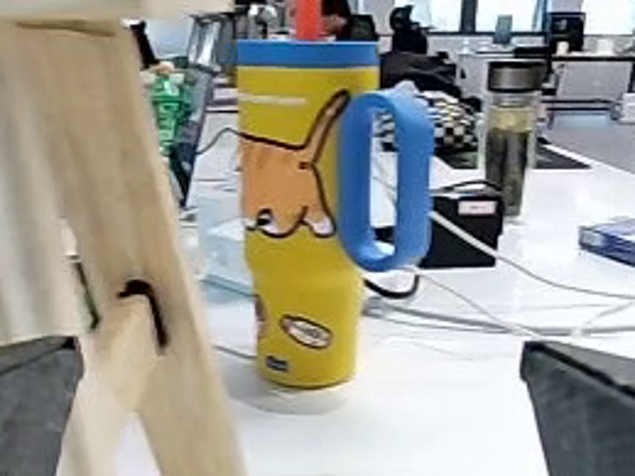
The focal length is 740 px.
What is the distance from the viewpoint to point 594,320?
58.5 centimetres

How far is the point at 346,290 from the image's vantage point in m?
0.458

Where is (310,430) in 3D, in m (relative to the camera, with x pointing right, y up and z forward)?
(-0.004, -0.110, 0.412)

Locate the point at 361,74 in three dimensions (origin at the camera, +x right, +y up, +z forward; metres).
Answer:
(0.024, 0.090, 0.425)

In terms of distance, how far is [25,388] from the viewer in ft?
0.271

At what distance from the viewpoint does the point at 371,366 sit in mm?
499

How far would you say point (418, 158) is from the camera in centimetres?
39.6

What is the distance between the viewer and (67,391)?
0.096 metres

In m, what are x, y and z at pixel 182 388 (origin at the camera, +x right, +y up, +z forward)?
(-0.054, -0.061, 0.293)

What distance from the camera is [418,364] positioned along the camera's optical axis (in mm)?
504

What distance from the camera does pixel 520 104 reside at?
0.874m

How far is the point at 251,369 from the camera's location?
49.2 centimetres

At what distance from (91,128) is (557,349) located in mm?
190

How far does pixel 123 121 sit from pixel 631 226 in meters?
0.677
